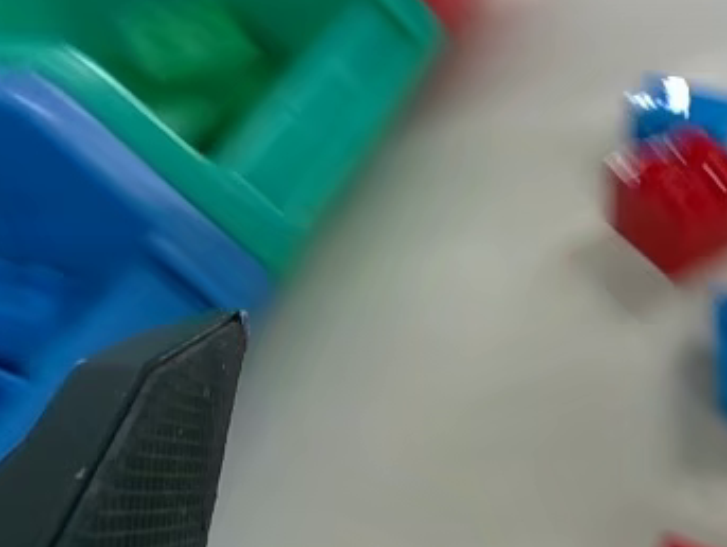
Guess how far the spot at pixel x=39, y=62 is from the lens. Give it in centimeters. 18 centimeters
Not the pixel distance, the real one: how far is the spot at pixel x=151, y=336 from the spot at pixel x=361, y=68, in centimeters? 17 centimeters
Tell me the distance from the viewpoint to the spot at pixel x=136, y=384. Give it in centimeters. 8 centimeters
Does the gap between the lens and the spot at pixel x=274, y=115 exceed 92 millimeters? yes
